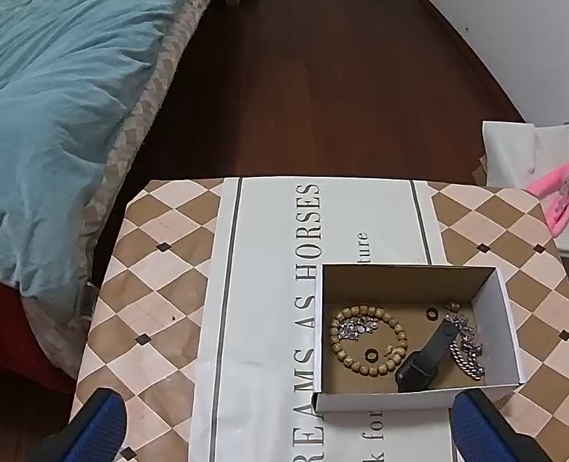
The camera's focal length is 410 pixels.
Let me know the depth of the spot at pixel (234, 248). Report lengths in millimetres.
466
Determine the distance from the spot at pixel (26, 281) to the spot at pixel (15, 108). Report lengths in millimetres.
231
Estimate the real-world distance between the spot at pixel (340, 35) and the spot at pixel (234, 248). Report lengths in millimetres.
1641
